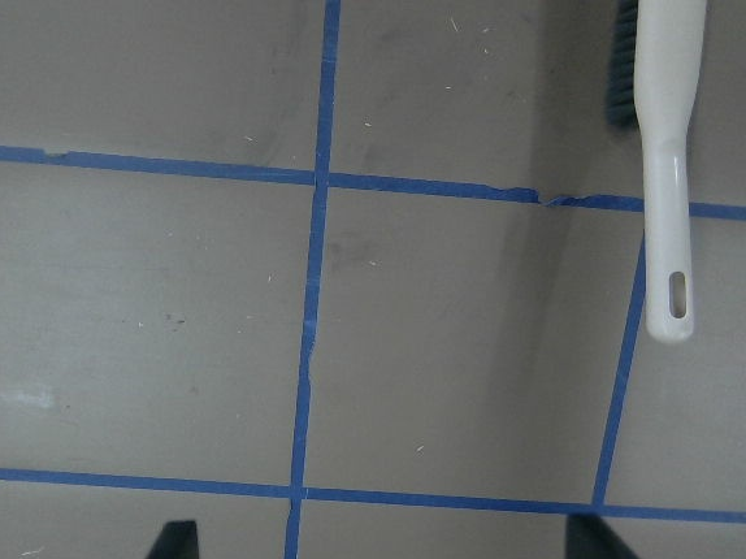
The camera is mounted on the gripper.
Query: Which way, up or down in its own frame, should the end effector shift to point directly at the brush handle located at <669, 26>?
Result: up
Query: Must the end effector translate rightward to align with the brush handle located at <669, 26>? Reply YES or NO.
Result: YES
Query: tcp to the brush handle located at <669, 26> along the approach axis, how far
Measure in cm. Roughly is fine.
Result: 22
